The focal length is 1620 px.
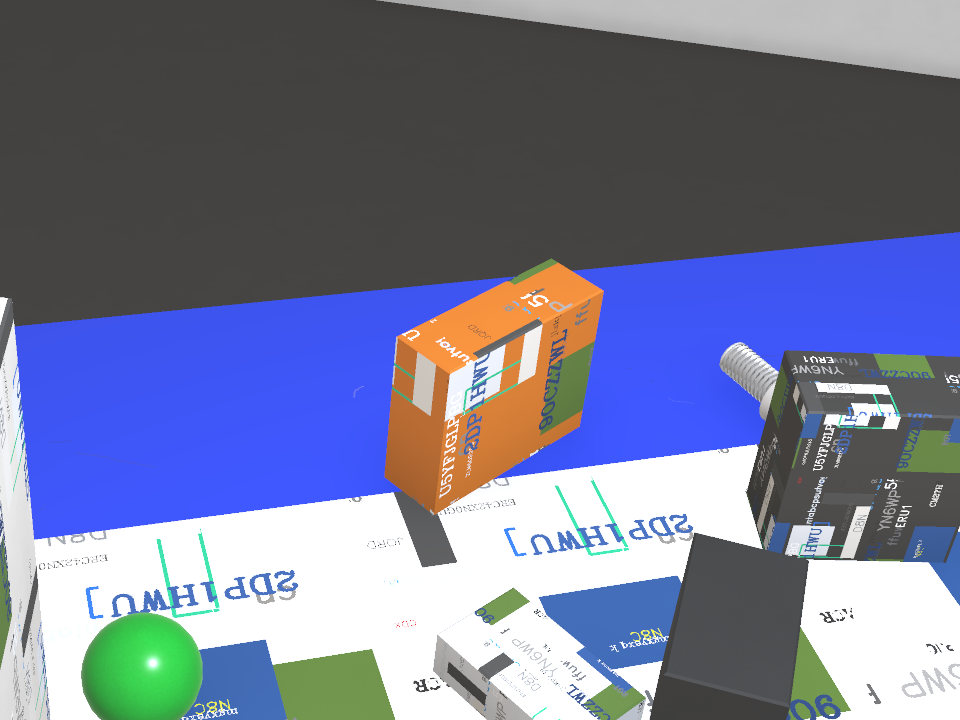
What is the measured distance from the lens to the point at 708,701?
0.500 metres

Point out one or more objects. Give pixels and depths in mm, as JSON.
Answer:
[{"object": "ball", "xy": [142, 669], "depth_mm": 523}]

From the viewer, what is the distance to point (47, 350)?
706 mm

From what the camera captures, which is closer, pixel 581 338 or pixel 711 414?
pixel 581 338

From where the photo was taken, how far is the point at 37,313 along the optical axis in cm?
211.1

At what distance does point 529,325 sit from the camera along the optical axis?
2.066ft

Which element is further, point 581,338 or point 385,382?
point 385,382

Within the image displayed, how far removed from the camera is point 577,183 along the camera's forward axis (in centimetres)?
250.7

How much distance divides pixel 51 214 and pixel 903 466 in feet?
6.103

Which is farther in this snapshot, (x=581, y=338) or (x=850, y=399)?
(x=581, y=338)

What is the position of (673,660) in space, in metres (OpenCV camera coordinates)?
(0.060, 0.093, 0.502)

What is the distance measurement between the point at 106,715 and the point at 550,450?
0.762ft

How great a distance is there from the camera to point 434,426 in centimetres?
62.1

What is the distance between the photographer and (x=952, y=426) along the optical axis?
60.8 centimetres

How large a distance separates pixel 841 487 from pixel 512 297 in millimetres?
147

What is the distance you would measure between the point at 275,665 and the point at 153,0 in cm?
245.0

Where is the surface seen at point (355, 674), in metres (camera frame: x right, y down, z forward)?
(-0.044, 0.112, 0.577)

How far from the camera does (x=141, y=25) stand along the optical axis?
2778 millimetres
